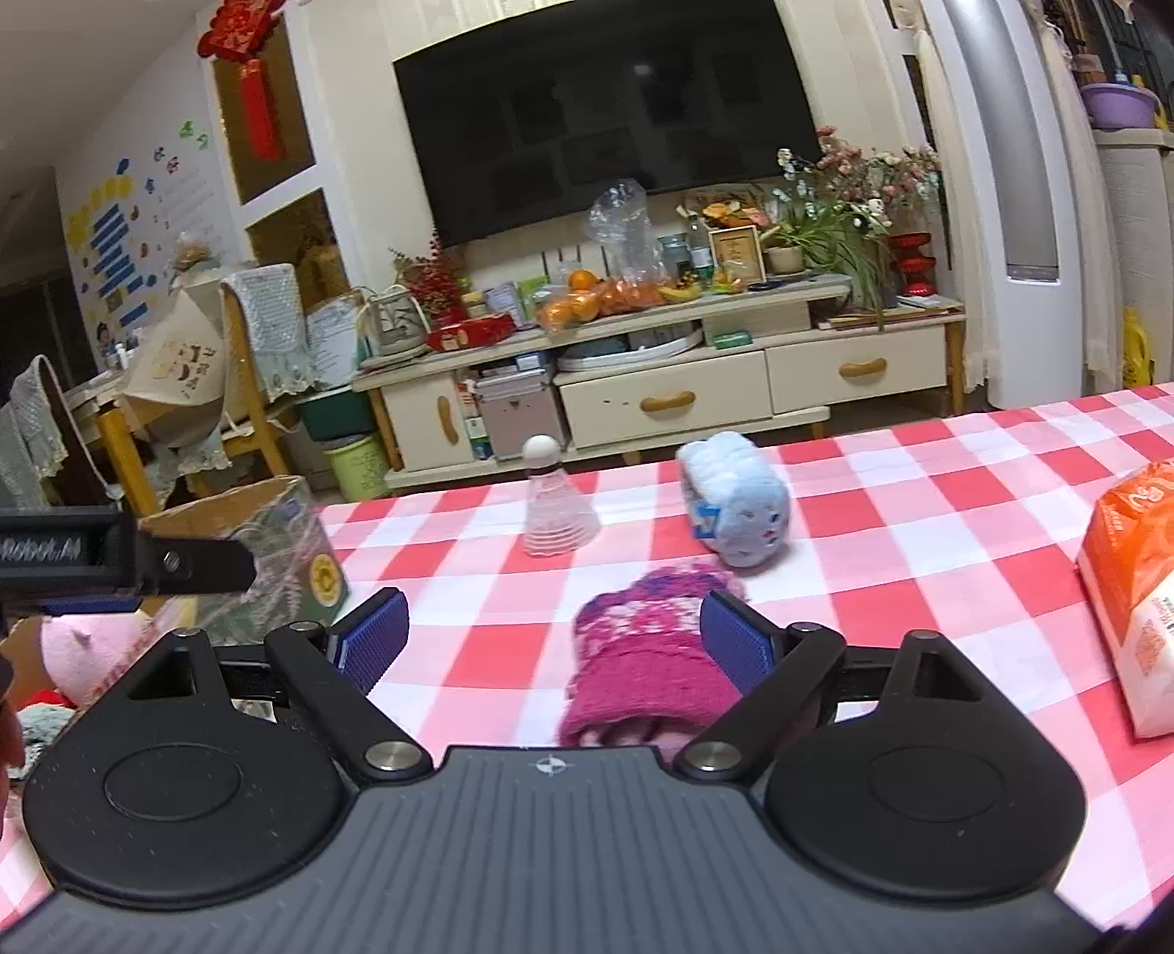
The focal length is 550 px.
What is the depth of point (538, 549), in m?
0.384
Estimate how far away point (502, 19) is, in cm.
125.5
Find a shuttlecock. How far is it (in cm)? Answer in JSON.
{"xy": [555, 514], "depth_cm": 38.1}
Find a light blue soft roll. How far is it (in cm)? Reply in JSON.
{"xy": [734, 507], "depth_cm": 28.6}
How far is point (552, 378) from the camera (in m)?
1.445
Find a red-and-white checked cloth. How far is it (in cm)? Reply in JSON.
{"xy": [918, 558], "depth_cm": 26.4}
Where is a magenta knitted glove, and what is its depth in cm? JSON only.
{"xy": [646, 661], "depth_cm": 18.4}
